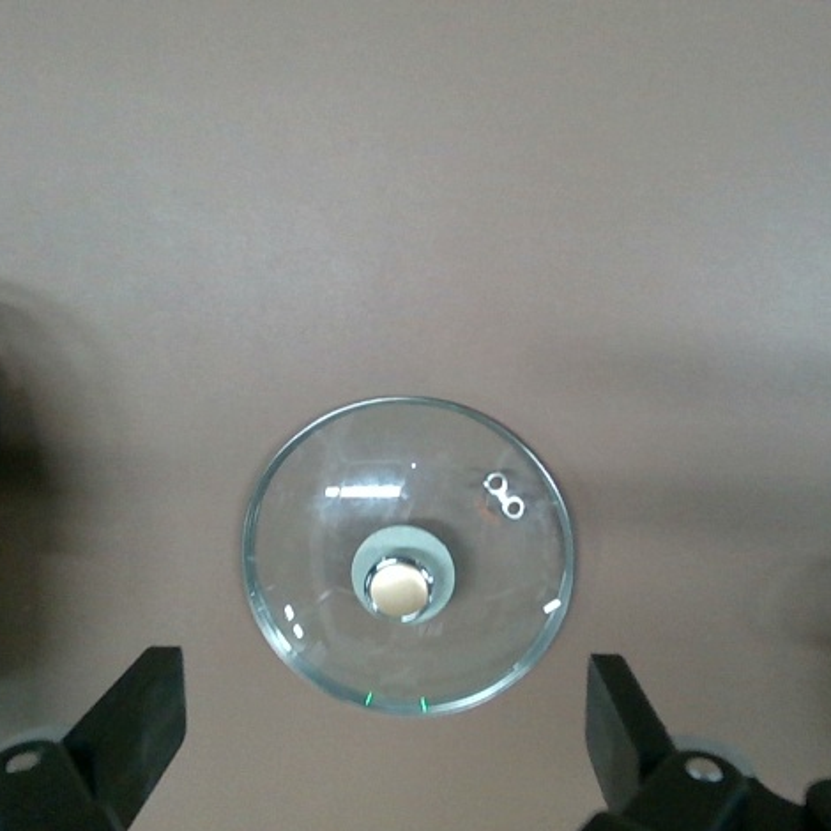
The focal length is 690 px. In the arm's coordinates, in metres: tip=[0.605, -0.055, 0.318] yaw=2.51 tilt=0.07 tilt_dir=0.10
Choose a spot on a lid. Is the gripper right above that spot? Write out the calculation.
Lid: pixel (411, 543)
Going straight down, the gripper lands at: (439, 458)
Gap right in the image ≈ -0.019 m
Gap up in the image ≈ -0.051 m
Image right, in the arm's axes = (cos(yaw), sin(yaw)) = (cos(2.51), sin(2.51)) = (-0.807, 0.590)
Image up, in the arm's axes = (-sin(yaw), cos(yaw)) = (-0.590, -0.807)
Move = gap right · image right + gap up · image up = -0.019 · (-0.807, 0.590) + (-0.051) · (-0.590, -0.807) = (0.045, 0.030) m
Goal = tip + move = (0.605, -0.055) + (0.045, 0.030) = (0.650, -0.025) m
Length of the move = √(0.045² + 0.030²) = 0.054 m
Lined up (within 0.02 m)? 0.054 ≥ 0.02, so no
